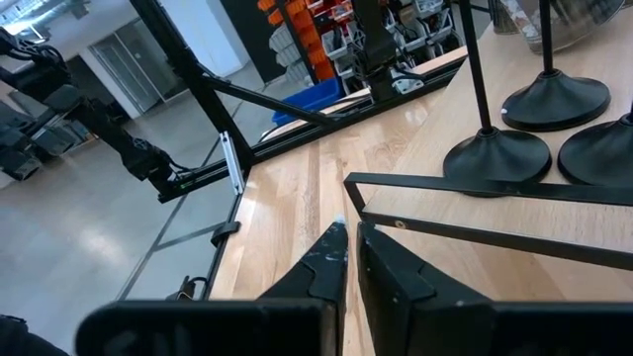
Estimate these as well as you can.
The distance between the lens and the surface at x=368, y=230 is 10 cm.
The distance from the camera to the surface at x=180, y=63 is 67 cm.
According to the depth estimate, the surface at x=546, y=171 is 20 cm from the camera.
